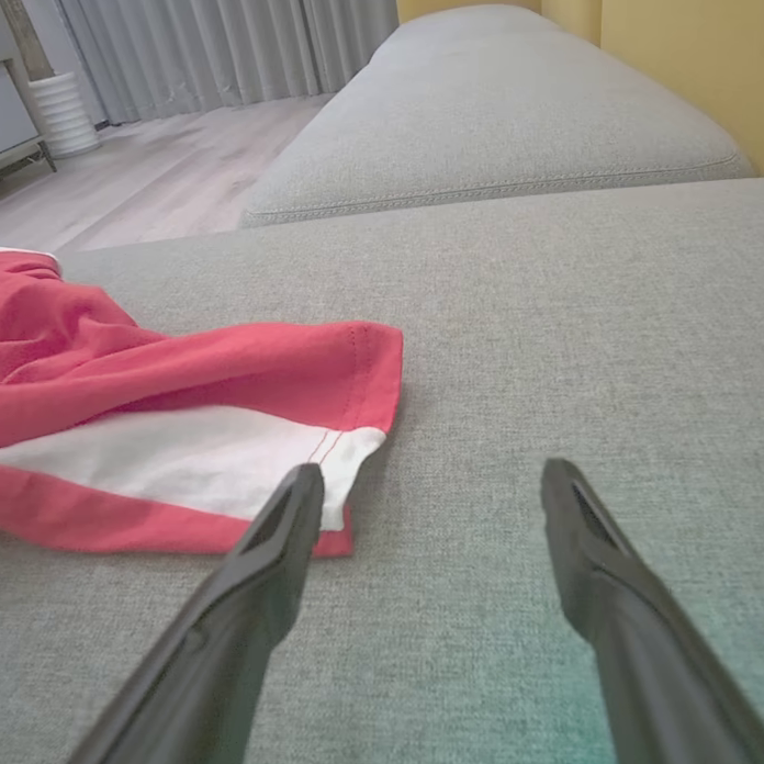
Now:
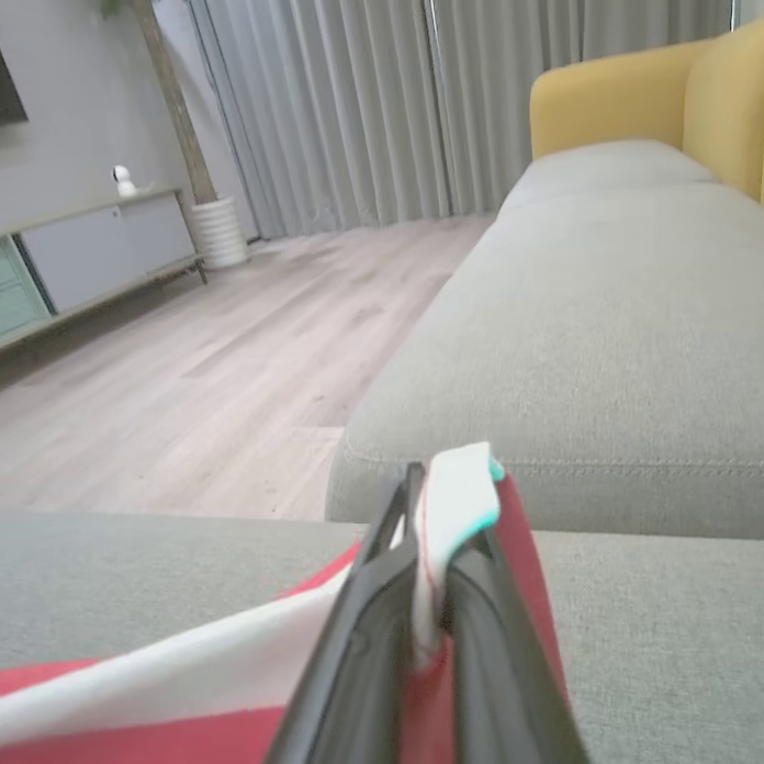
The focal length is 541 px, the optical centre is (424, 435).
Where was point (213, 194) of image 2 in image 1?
[49, 69]
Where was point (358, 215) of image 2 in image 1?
[218, 94]
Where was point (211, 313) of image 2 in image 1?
[68, 197]
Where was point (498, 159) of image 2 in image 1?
[365, 33]
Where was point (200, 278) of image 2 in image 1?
[47, 166]
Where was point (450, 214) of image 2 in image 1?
[319, 92]
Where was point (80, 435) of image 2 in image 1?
out of view
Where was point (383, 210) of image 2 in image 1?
[246, 87]
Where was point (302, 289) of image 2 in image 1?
[168, 168]
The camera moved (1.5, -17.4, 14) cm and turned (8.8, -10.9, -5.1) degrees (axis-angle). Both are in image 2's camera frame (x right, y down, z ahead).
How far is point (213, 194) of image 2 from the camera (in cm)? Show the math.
Match in image 1: (49, 69)
Lens distortion: too large to triangulate
Depth by eye ≈ 309.4 cm
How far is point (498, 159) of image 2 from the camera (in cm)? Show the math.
Match in image 1: (365, 33)
Lens distortion: small
With the camera's turn undone = (365, 33) rotated by (-8.8, 10.9, 5.1) degrees = (498, 150)
Parallax in y = 150 - 159 = -9 px, too small to triangulate
Depth by eye ≈ 320.6 cm
